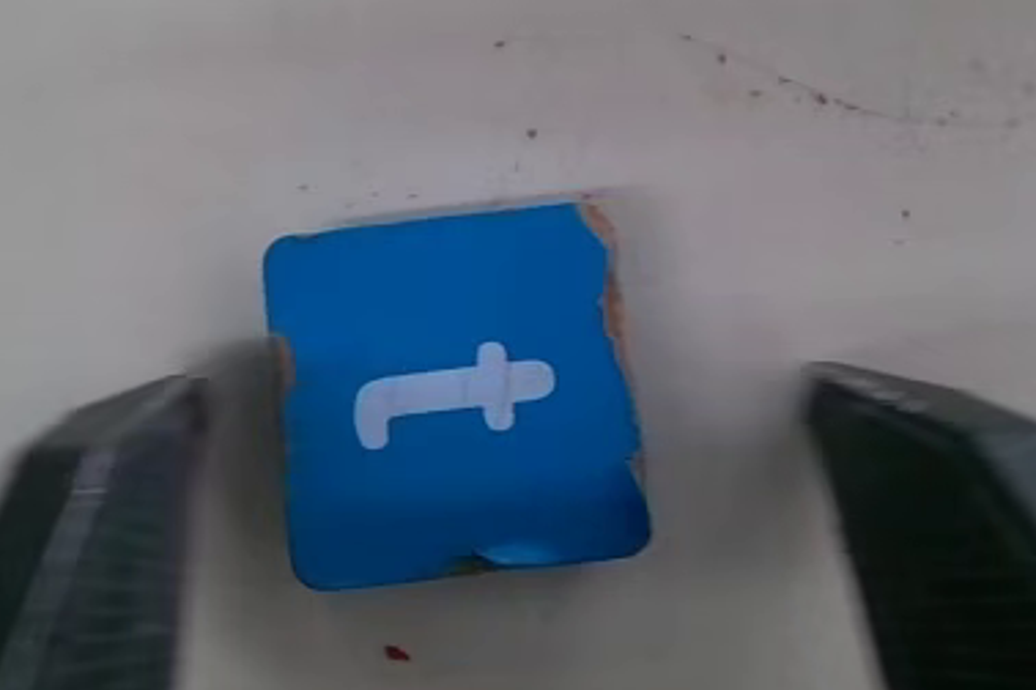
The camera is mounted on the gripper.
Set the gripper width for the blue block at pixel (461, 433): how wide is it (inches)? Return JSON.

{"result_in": 1.2}

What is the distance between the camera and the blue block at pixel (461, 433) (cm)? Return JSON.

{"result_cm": 9.8}

